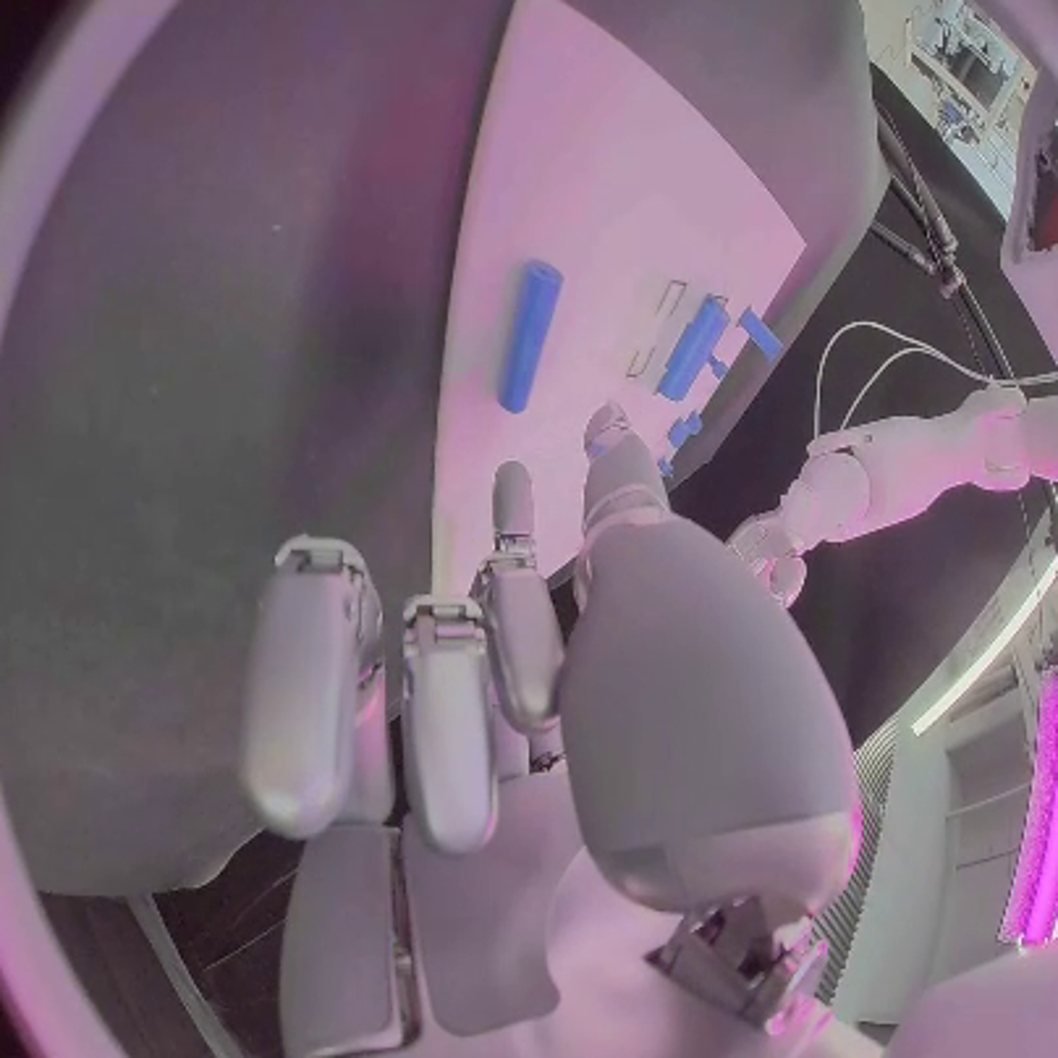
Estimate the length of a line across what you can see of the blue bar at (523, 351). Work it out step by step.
Physical size ≈ 4.8 cm
Edges: (509, 409), (545, 264)
Size in pixels = √((545 − 509)² + (409 − 264)²) = 149 px
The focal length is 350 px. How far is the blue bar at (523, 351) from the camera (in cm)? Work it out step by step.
Distance from the camera = focal length × physical size ÷ size in pixels = 350 × 4.8 ÷ 149 = 11.3 cm
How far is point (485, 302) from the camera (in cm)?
10.8
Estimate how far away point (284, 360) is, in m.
0.07
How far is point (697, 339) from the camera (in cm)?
19.9
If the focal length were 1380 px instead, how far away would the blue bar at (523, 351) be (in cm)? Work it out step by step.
Distance from the camera = focal length × physical size ÷ size in pixels = 1380 × 4.8 ÷ 149 = 44.5 cm
